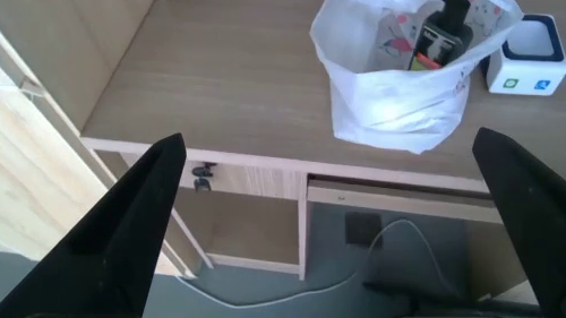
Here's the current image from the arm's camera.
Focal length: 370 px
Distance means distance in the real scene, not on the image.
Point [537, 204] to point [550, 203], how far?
Approximately 0.4cm

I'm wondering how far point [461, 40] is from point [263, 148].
Approximately 28.7cm

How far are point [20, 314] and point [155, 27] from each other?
Approximately 63.1cm

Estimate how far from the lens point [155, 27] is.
Approximately 62.7cm

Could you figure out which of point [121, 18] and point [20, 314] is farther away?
Point [121, 18]

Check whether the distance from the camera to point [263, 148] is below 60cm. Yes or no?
Yes

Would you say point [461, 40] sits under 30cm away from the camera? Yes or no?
No

